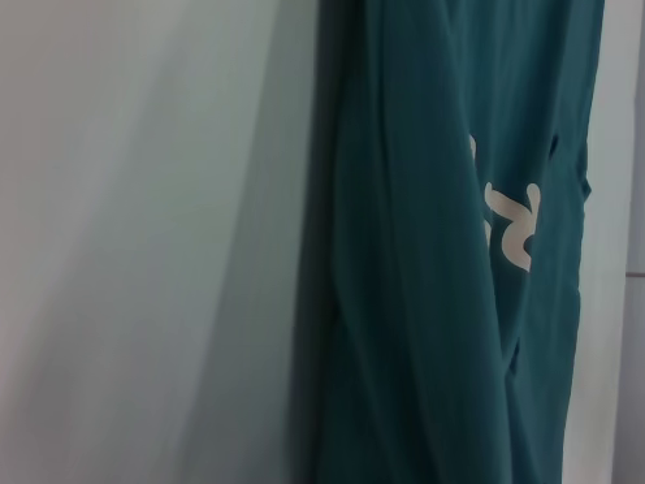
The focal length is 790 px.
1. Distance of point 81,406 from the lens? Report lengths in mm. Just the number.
164
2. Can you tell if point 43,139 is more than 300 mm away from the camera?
no
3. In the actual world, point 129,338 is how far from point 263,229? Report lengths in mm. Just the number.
59
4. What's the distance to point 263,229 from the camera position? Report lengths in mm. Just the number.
222
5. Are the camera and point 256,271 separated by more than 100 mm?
yes
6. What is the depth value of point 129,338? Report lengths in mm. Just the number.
176
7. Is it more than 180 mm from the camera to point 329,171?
yes
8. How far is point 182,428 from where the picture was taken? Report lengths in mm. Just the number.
194
